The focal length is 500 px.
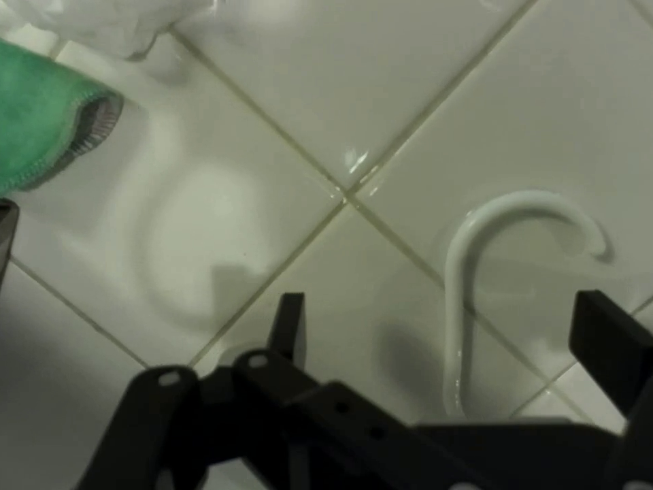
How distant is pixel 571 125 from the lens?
171 mm

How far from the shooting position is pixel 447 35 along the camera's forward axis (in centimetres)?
16.8

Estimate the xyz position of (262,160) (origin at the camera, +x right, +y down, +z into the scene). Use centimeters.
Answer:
(-2.3, -3.1, 18.5)

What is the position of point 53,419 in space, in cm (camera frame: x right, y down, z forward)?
(-11.9, 7.6, 22.3)

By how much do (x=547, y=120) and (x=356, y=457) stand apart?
0.460ft

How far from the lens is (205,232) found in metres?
0.194

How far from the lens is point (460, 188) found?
180mm

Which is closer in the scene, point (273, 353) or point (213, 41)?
point (273, 353)

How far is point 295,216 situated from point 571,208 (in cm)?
10.1

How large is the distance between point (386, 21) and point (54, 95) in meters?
0.114

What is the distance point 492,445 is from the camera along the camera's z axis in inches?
3.49

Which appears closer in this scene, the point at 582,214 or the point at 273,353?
the point at 273,353

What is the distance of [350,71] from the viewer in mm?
174

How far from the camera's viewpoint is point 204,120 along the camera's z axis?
18.3 centimetres

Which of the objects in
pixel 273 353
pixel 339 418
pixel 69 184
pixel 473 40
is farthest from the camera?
pixel 69 184

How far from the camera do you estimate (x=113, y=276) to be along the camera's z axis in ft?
0.665

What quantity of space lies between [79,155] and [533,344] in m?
0.188

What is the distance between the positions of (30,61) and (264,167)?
8.5cm

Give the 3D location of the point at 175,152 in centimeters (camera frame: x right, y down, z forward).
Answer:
(-5.6, -3.4, 18.7)

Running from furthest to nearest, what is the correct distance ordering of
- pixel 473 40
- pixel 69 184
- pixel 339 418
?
pixel 69 184 → pixel 473 40 → pixel 339 418

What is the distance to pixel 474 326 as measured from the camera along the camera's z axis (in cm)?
19.4

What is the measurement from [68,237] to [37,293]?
29 mm

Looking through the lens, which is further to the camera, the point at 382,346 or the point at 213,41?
the point at 382,346
